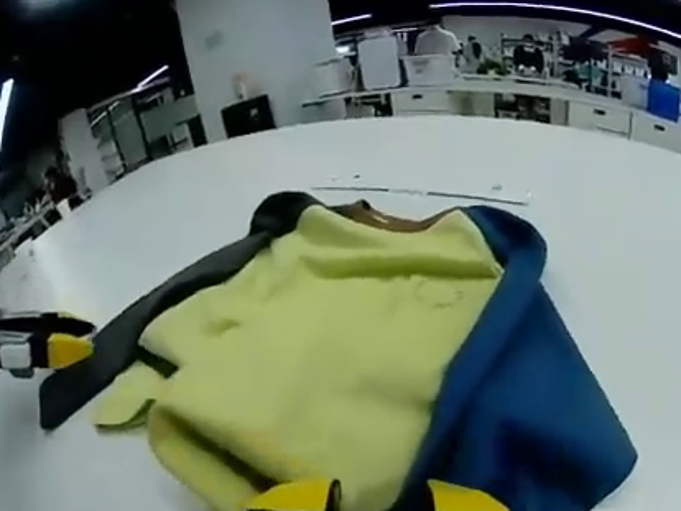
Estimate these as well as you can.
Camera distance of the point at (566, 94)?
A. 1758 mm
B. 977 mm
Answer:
A
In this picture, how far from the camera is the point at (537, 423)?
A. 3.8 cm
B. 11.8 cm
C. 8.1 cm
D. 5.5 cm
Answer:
B
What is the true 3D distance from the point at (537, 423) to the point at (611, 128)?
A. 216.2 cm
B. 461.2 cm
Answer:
A
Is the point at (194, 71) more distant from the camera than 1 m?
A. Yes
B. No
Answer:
A
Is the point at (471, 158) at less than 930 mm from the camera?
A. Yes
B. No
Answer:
A
